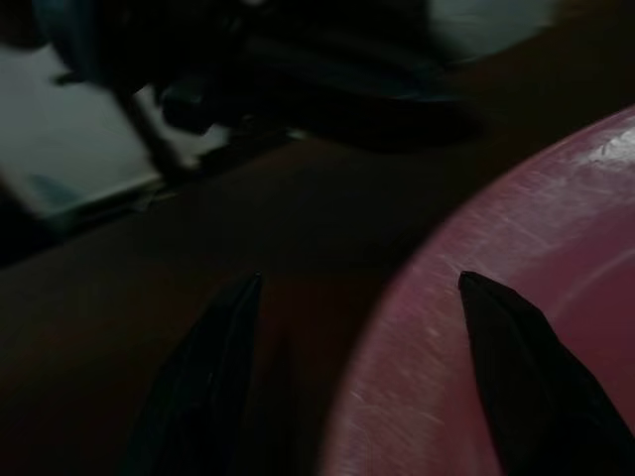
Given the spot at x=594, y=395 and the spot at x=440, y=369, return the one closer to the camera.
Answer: The spot at x=594, y=395 is nearer.
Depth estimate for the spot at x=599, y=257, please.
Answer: 4.8 in.
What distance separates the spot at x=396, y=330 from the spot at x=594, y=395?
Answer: Roughly 1.3 in in a straight line.
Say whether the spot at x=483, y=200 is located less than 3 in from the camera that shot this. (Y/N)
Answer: N
